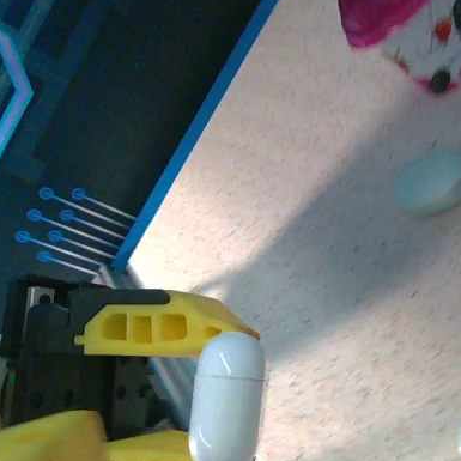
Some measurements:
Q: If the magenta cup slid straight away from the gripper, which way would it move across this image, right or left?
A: right
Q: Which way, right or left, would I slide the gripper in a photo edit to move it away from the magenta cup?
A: left
